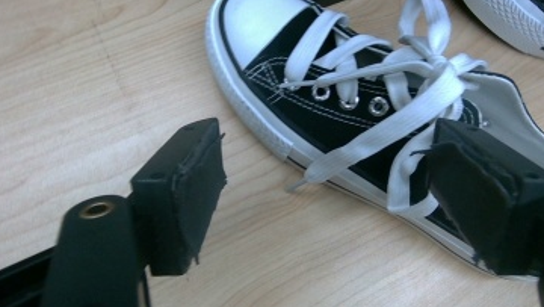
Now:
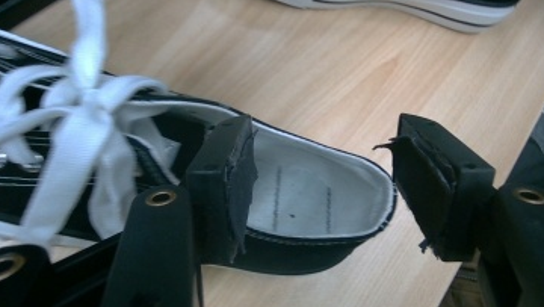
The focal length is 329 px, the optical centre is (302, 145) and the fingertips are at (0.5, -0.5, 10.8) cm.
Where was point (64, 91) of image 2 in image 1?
[407, 54]
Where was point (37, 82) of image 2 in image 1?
[372, 46]
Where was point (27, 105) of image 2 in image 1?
[357, 61]
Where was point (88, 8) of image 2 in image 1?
[436, 4]
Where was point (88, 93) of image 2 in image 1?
[441, 58]
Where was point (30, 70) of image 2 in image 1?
[369, 37]
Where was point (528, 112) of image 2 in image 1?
out of view
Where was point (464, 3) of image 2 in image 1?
out of view
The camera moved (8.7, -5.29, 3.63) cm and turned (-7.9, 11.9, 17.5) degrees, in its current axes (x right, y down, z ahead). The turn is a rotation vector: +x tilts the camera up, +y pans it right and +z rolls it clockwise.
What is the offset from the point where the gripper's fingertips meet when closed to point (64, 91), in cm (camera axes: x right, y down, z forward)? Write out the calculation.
In image 1: (407, 54)
Lens distortion: small
With the camera's turn undone = (407, 54) rotated by (7.9, -11.9, -17.5) degrees = (301, -10)
Shift in x = 301 - 64 = 237 px
Pixels from centre = 301 - 302 = -1 px
Depth = (focal length · move right - pixels from centre · move ahead) / shift = (329 · 8.7 - (-1) · 3.63) / 237 = (2862.3 - (-3.63)) / 237 = 2865.93 / 237 = 12.1 cm
Right of the camera = (x - centre x) · depth / focal length = (64 - 302) · 12.1 / 329 = -8.8 cm
Down from the camera = (y - centre y) · depth / focal length = (91 - 145) · 12.1 / 329 = -2.0 cm
Offset = (right, down, depth) - fingertips = (-8.8, -2.0, 12.1) - (0.5, -0.5, 10.8) = (-9.3, -1.5, 1.3) cm
Between the fingers? no
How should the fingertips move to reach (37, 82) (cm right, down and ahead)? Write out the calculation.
In image 1: (372, 46)
Lens distortion: small
With the camera's turn undone = (372, 46) rotated by (7.9, -11.9, -17.5) degrees = (264, -11)
Shift in x = 264 - 37 = 227 px
Pixels from centre = 264 - 302 = -38 px
Depth = (focal length · move right - pixels from centre · move ahead) / shift = (329 · 8.7 - (-38) · 3.63) / 227 = (2862.3 - (-137.94)) / 227 = 3000.24 / 227 = 13.2 cm
Right of the camera ≈ -10.8 cm
Down from the camera ≈ -2.6 cm
Offset = (right, down, depth) - fingertips = (-10.8, -2.6, 13.2) - (0.5, -0.5, 10.8) = (-11.3, -2.1, 2.4) cm
Between the fingers? no
